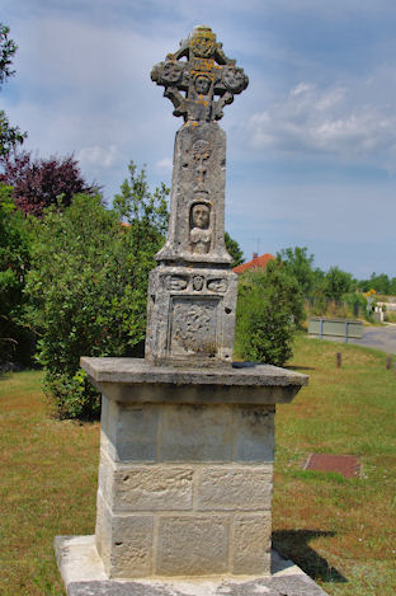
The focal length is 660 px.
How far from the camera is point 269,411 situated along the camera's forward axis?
429 centimetres

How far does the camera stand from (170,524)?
4099mm

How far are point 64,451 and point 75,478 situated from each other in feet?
4.38

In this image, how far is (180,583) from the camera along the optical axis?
4049 mm

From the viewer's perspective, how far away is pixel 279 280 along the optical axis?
722 inches

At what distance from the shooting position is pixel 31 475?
725cm

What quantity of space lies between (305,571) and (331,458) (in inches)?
167

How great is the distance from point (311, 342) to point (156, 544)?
21.5m

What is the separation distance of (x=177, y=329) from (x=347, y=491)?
3751 mm

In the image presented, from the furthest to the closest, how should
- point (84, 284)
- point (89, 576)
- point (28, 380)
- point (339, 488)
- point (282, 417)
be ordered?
point (28, 380) → point (282, 417) → point (84, 284) → point (339, 488) → point (89, 576)

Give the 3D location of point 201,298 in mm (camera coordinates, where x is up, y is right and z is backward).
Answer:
(0, 21, -4376)

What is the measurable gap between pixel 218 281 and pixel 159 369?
72 centimetres

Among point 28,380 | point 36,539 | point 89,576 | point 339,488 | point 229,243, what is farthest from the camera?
point 229,243

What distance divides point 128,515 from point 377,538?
2.60 metres

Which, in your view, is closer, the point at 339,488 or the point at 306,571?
the point at 306,571

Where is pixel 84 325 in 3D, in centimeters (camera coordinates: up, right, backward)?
(-42, -171, -1000)

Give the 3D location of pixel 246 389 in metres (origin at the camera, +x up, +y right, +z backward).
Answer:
(-0.57, 0.31, -4.14)

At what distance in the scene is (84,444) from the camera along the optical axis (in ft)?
29.3

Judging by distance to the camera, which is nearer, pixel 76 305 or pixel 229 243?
pixel 76 305

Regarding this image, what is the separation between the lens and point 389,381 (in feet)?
57.9

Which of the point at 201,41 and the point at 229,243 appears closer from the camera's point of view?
the point at 201,41

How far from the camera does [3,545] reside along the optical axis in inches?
198

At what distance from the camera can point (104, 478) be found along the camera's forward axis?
14.4ft
